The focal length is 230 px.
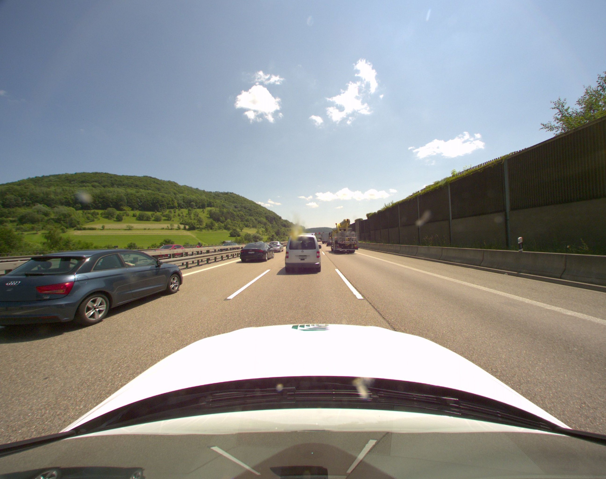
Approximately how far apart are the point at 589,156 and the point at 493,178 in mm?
4384

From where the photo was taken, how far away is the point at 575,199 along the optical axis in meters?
8.83

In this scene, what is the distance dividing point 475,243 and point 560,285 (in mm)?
7744

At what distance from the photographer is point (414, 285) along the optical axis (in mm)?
7334

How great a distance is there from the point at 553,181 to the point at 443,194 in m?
8.11

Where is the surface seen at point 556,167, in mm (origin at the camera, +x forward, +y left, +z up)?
(9405, -10348, 2879)

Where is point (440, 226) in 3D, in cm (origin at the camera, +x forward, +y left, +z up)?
(1826, -1073, 92)

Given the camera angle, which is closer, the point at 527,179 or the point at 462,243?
the point at 527,179

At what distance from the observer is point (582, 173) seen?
853 centimetres

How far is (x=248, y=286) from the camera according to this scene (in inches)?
301

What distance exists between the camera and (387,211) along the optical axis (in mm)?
31004

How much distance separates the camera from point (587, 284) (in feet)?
21.6

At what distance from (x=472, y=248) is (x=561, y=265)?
4.34 meters

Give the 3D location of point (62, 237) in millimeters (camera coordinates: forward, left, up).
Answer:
(56626, 61099, 127)

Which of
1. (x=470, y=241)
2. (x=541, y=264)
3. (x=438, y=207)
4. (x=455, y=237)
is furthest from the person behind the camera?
(x=438, y=207)

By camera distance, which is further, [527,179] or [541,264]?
[527,179]

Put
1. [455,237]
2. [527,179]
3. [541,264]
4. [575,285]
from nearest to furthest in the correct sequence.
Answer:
[575,285] < [541,264] < [527,179] < [455,237]

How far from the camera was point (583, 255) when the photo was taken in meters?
7.02

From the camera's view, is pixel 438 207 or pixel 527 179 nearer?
pixel 527 179

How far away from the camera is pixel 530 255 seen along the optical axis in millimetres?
8670

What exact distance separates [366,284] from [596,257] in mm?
6645

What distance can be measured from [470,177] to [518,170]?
3.38m

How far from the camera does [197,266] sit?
14.9m
